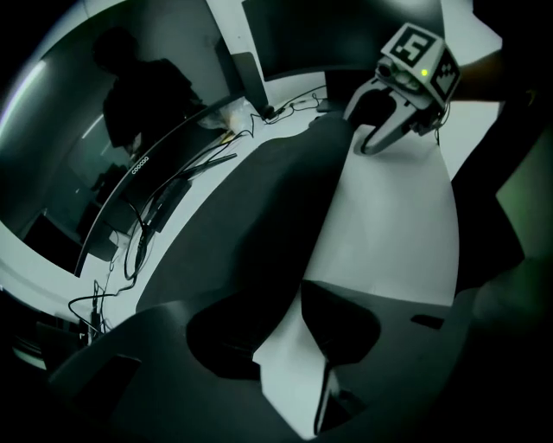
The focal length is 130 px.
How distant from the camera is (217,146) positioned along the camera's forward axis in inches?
12.52

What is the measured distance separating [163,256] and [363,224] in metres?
0.292

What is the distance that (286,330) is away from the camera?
9.2 centimetres

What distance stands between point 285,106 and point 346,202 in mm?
517

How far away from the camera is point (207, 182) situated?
0.249 meters

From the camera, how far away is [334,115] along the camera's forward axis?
0.733 feet

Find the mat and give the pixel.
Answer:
(259, 215)

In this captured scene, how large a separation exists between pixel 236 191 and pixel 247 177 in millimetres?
30

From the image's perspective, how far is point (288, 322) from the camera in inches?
3.85

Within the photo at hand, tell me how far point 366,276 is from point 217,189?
24.6 cm

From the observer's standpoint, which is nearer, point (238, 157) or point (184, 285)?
point (184, 285)

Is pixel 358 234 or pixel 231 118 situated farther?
pixel 231 118

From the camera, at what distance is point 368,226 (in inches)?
4.84

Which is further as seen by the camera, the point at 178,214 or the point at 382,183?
the point at 178,214

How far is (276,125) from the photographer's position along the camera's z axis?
322 millimetres

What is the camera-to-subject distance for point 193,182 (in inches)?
10.70

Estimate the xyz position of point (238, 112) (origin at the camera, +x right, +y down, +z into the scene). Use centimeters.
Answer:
(-11.0, -29.5, 28.8)

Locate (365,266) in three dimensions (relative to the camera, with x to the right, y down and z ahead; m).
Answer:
(0.080, 0.042, 0.104)
